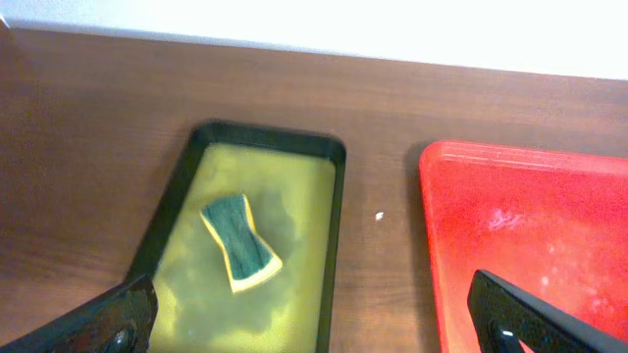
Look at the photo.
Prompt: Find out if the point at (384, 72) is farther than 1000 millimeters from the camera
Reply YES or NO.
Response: NO.

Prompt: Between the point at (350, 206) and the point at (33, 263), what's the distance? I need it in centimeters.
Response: About 34.1 centimeters apart.

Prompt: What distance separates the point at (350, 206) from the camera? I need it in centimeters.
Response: It's 38.5 centimeters away.

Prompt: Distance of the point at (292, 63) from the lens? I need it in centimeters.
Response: Looks like 53.1 centimeters.

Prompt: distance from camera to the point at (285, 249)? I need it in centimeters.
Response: Maybe 34.5 centimeters.

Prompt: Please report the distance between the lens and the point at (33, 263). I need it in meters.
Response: 0.323 meters, roughly.

